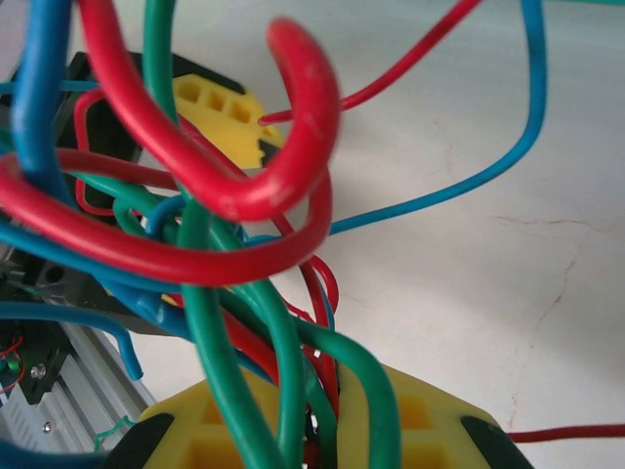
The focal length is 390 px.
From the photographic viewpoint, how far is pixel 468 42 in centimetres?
20.7

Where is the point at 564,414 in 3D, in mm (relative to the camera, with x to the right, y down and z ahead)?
(105, 74, 157)

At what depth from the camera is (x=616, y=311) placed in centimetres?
15.4

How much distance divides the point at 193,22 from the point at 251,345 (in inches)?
14.20

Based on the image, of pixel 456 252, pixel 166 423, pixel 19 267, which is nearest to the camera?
pixel 166 423

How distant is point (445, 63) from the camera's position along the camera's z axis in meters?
0.211

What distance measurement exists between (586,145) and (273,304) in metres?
0.176

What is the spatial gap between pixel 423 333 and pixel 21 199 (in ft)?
0.595

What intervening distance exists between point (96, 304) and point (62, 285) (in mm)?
14

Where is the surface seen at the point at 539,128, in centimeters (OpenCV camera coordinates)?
(10.7, -5.0, 17.8)

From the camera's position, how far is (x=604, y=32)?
0.174 metres

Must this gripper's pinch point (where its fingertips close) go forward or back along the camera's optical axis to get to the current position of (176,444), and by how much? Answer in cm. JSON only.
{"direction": "back", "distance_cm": 3.8}

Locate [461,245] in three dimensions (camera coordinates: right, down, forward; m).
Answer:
(0.075, 0.006, 0.190)

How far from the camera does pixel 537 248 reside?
173 millimetres

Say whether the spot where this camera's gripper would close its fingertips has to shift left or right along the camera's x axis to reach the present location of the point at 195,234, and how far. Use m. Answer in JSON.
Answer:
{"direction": "left", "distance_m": 0.017}

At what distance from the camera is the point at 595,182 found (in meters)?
0.166

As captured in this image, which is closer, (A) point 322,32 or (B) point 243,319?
(B) point 243,319

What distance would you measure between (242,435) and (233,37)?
326mm

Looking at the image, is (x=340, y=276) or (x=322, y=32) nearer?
(x=340, y=276)

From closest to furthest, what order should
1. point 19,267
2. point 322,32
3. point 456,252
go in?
point 19,267, point 456,252, point 322,32

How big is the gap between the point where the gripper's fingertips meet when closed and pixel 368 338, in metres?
0.118

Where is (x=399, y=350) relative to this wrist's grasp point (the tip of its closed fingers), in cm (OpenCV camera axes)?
(4.4, 2.6, 10.2)

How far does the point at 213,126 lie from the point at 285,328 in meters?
0.136

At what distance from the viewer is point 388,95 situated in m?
0.227

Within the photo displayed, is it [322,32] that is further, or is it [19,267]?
[322,32]

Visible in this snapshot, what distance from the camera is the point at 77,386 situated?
336mm

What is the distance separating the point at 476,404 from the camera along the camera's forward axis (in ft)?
0.570
